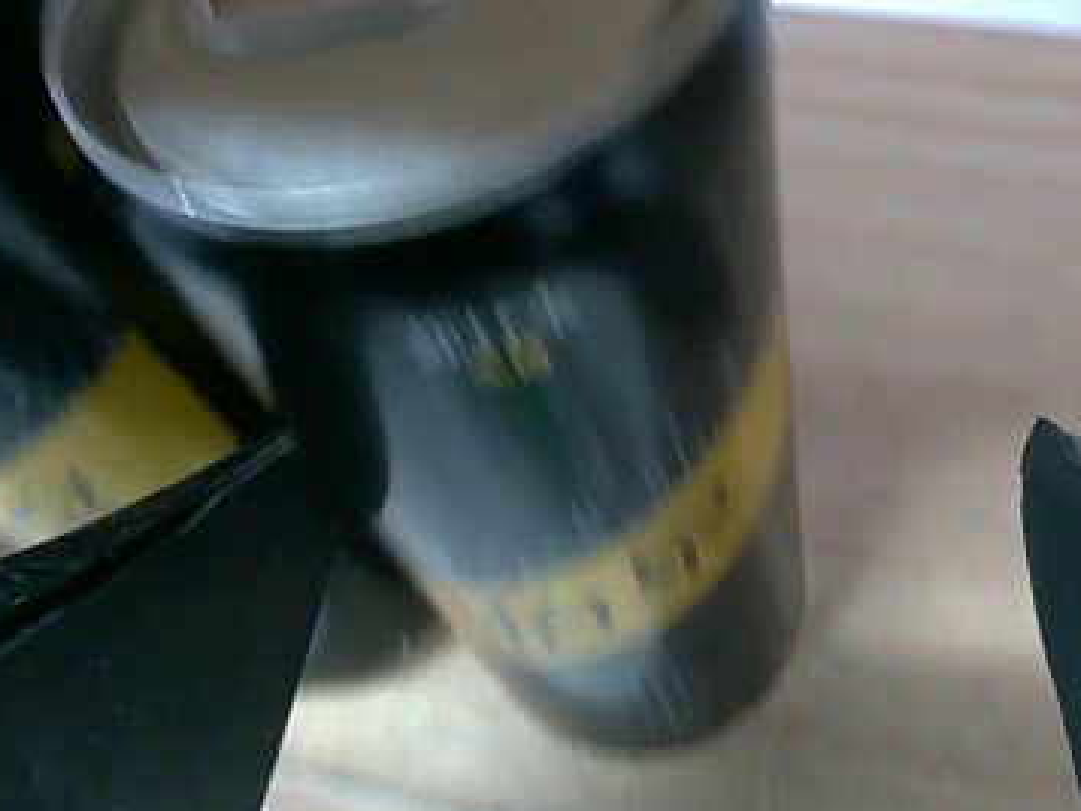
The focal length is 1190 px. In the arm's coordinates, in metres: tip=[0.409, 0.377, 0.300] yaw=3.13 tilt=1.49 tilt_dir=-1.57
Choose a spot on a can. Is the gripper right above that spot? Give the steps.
Can: at (407, 65)
Spot straight below the gripper: (675, 456)
Error right in the picture ≈ -0.007 m
Error up in the picture ≈ -0.007 m (measured in the arm's xy plane; from this camera angle, the point appears above the landing spot)
Picture right, in the arm's axes = (cos(yaw), sin(yaw)) = (cos(3.13), sin(3.13)) = (-1.000, 0.012)
Picture up, in the arm's axes = (-sin(yaw), cos(yaw)) = (-0.012, -1.000)
Move = error right × picture right + error up × picture up = -0.007 × (-1.000, 0.012) + (-0.007) × (-0.012, -1.000) = (0.007, 0.007) m
Goal = tip + move = (0.409, 0.377) + (0.007, 0.007) = (0.416, 0.384) m
Length of the move = √(0.007² + 0.007²) = 0.010 m
Lined up (within 0.02 m)? 0.010 < 0.02, so yes
